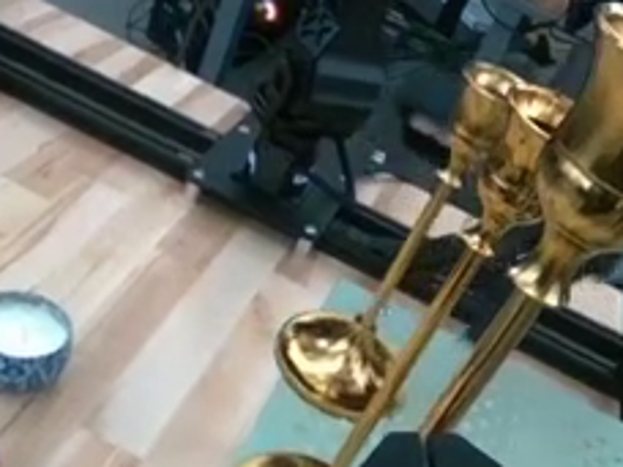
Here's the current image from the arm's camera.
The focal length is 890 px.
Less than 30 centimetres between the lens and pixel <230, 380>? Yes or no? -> No
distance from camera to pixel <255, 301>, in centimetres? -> 73.5 centimetres
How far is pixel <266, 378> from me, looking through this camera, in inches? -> 26.2 inches
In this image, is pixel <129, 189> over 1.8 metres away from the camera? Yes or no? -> No
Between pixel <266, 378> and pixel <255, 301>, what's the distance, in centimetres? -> 8.8 centimetres
